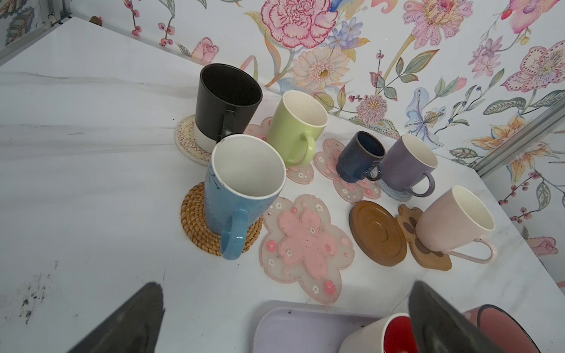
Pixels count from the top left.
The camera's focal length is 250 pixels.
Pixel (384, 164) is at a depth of 54.5 centimeters.
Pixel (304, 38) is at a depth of 55.3 centimeters.
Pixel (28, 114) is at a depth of 31.7 centimeters.
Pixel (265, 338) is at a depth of 28.4 centimeters.
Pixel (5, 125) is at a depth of 29.9 centimeters.
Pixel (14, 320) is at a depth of 21.8 centimeters.
